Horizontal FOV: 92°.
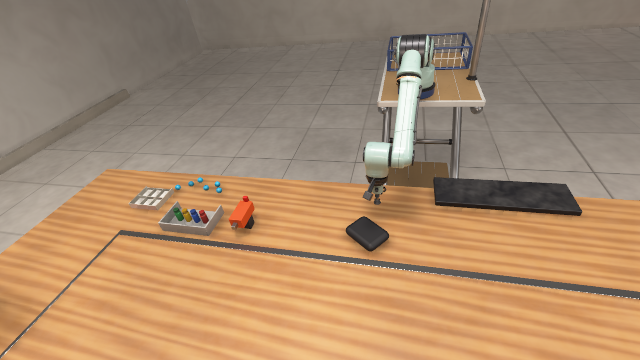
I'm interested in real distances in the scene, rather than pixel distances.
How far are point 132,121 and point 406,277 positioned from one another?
4.275 metres

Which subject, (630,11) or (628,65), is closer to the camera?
(628,65)

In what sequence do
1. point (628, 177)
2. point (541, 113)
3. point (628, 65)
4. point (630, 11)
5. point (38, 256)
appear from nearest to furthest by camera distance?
point (38, 256), point (628, 177), point (541, 113), point (628, 65), point (630, 11)

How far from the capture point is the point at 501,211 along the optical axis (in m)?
1.090

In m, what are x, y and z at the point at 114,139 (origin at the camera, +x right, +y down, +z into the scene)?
(-2.450, -0.483, 3.687)

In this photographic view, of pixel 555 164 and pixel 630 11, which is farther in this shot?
pixel 630 11

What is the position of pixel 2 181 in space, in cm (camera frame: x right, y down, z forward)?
(-328.1, 1.5, 319.6)

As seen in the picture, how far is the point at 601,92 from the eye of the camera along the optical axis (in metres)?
3.283

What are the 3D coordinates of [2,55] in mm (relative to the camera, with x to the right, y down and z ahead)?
(-3403, -1334, 3314)

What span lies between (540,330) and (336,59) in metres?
5.006

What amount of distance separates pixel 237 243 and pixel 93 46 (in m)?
4.725

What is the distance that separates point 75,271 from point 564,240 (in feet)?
5.366

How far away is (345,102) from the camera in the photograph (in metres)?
3.791

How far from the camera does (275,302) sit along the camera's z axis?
2.982ft

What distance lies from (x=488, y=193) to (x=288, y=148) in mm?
2192

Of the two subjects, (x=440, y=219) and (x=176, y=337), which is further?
(x=440, y=219)

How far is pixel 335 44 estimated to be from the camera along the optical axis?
5889 mm

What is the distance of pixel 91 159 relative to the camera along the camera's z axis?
11.017 feet

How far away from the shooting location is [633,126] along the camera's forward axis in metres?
2.736

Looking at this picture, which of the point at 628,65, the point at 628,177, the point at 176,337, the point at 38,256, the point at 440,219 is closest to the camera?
the point at 176,337

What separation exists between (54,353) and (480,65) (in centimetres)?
494.2

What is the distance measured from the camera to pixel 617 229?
0.978 metres

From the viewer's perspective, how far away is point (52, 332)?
2.992 ft
